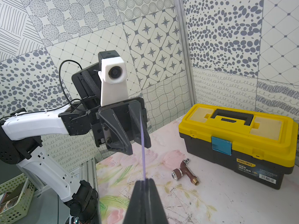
The real-world width of the yellow toolbox seen at (236, 135) is close to 22.2 centimetres.
From the camera's viewpoint, the closer of the yellow toolbox seen at (236, 135) and the brass tap fitting seen at (183, 173) is the yellow toolbox.
Measured point to point, the brass tap fitting seen at (183, 173) and the yellow toolbox seen at (236, 135) are 25.8 centimetres apart.
